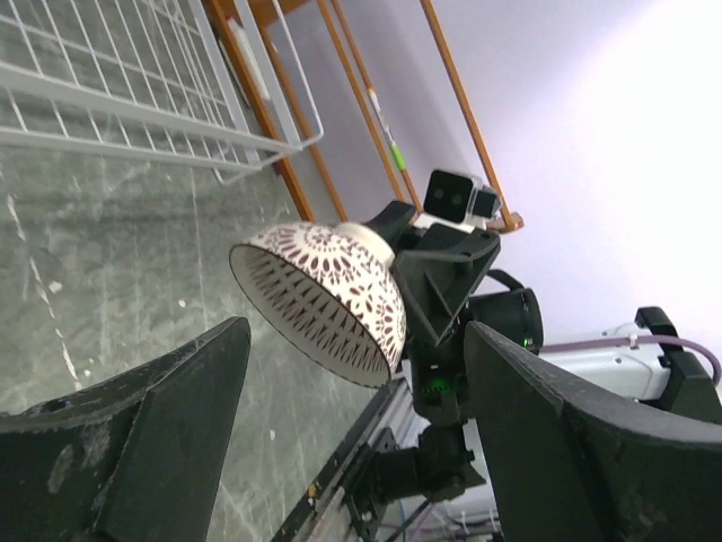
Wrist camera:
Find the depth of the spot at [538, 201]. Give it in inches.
I'd say 30.8 inches.
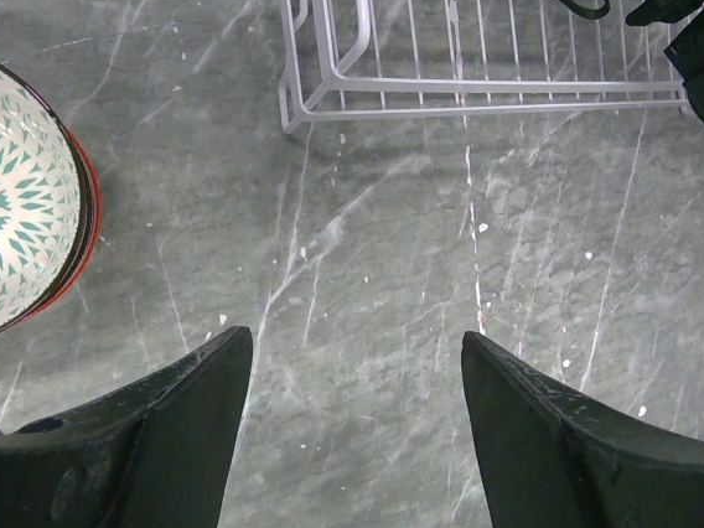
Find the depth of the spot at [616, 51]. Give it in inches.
I'd say 16.8 inches.
